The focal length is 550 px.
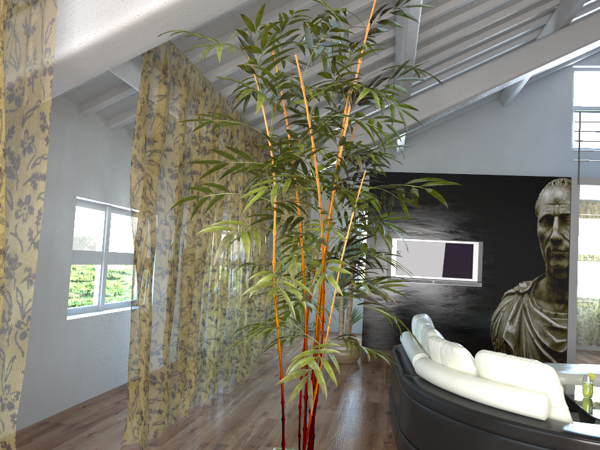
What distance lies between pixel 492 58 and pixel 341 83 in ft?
19.3

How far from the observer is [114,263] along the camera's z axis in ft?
16.7

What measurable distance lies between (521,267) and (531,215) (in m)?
0.75

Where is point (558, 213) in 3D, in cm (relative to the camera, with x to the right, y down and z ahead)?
(365, -17, 777)

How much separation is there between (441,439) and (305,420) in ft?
2.71

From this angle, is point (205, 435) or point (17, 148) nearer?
point (205, 435)

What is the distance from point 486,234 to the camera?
7.90 meters

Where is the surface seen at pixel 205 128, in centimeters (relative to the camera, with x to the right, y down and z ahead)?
(-133, -136, 780)

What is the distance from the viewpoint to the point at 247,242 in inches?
87.6

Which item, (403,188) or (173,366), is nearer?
(403,188)

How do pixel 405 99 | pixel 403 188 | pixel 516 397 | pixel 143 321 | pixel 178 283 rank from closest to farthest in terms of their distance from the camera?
pixel 403 188
pixel 516 397
pixel 405 99
pixel 178 283
pixel 143 321

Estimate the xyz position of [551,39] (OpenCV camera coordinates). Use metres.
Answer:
(2.92, -2.16, 6.41)

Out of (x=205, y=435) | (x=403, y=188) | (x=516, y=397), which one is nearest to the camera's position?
(x=403, y=188)

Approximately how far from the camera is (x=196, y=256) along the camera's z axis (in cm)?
990

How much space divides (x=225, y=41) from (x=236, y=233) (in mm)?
8032

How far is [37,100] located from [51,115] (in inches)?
135

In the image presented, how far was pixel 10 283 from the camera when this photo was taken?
670cm

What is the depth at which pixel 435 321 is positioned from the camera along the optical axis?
7929 mm

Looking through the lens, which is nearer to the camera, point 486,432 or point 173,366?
point 486,432

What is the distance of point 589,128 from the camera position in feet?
31.2

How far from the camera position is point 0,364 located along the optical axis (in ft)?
21.2

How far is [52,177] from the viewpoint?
389 centimetres

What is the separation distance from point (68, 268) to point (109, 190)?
832mm
